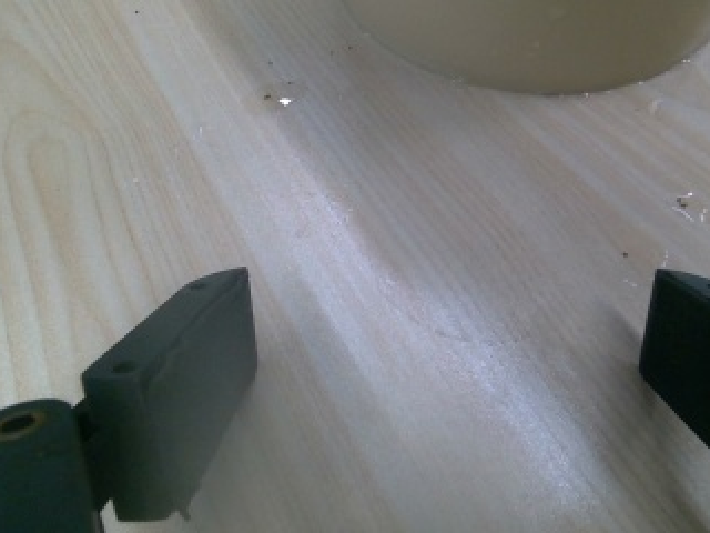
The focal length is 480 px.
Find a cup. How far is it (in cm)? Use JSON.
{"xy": [551, 47], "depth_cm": 12.6}
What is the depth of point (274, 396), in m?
0.100
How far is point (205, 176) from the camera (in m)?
0.127
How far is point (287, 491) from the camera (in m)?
0.091
